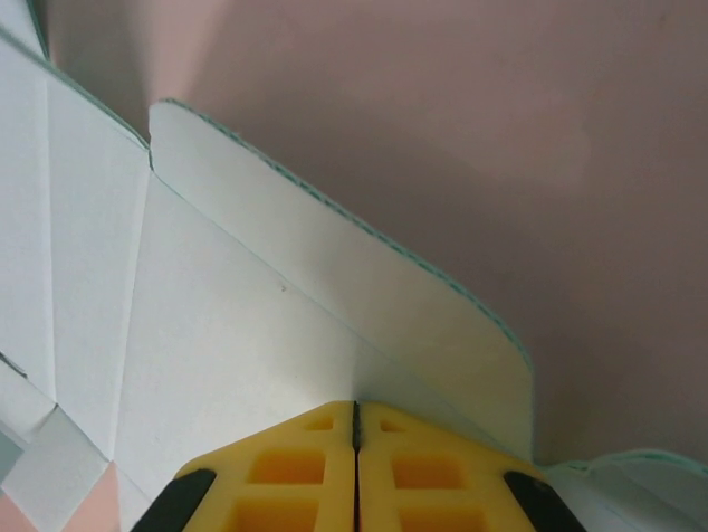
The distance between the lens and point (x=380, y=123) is 6.9 centimetres.
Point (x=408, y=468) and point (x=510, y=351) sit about 2.5 centimetres from each other.
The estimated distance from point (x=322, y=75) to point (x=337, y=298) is 4.0 centimetres.
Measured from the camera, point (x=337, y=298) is 8.5 centimetres away.
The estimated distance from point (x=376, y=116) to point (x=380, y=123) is 0.1 centimetres.
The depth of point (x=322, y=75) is 7.1 centimetres.
